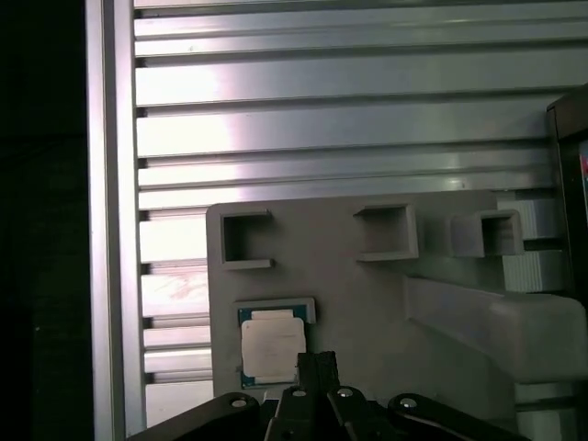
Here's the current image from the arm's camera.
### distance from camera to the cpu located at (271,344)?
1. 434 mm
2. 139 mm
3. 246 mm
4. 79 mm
3. 246 mm

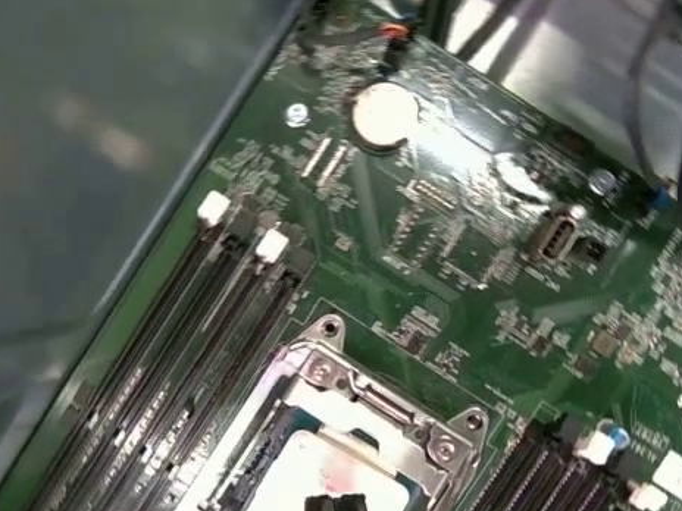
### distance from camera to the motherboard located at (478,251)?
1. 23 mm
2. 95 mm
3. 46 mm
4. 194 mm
4. 194 mm

